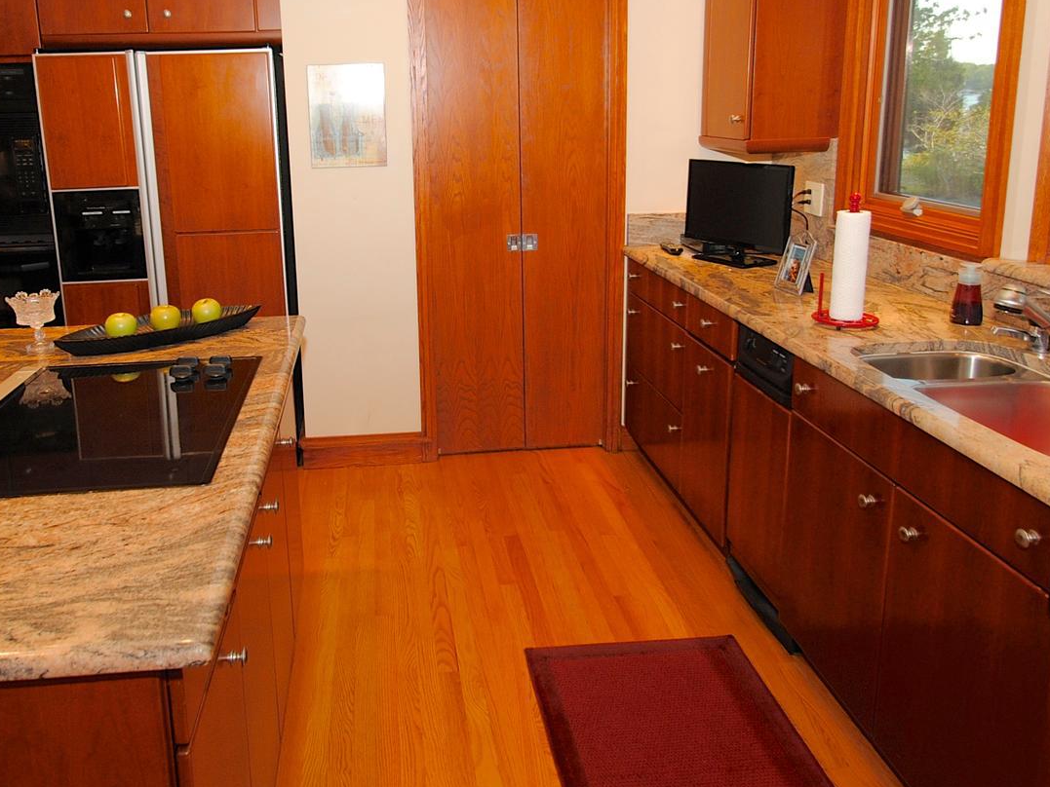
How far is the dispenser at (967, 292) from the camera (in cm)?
212.4
